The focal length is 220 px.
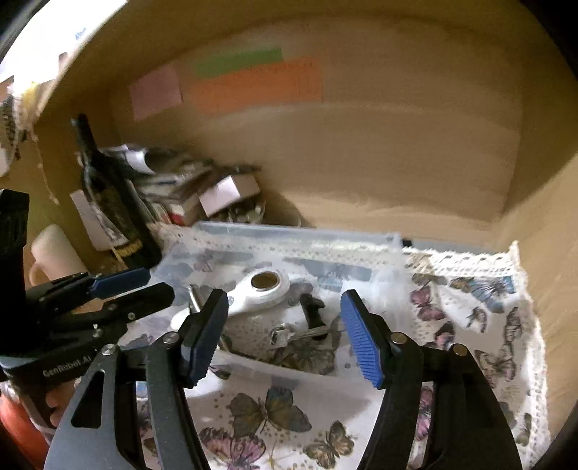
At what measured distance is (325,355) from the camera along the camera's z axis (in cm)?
20.1

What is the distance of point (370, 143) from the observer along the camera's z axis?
0.895ft

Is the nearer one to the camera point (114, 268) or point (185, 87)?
point (185, 87)

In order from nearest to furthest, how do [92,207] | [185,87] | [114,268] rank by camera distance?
1. [92,207]
2. [185,87]
3. [114,268]

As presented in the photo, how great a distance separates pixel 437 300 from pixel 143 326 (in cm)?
38.1

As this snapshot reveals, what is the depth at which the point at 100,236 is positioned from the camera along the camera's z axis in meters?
0.355

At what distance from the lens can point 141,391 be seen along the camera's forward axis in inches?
6.75

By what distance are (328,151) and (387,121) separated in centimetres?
9.8

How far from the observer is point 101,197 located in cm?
24.1

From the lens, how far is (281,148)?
0.322m

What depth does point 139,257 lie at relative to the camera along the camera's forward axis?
31.7cm

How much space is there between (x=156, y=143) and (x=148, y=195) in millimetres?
163

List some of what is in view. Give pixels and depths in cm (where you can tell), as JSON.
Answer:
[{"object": "lace-edged cloth", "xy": [488, 325]}, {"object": "ring", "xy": [289, 336]}, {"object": "clear plastic box", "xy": [300, 233]}, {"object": "dark wine bottle", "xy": [112, 203], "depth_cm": 25.6}]

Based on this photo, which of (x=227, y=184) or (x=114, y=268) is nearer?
(x=227, y=184)

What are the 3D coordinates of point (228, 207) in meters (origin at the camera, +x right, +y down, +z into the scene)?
(-0.084, -0.050, 0.333)

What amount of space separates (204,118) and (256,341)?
1.138 feet

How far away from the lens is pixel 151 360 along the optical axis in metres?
0.059

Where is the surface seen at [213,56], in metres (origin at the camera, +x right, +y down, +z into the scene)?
(-0.108, -0.282, 0.244)
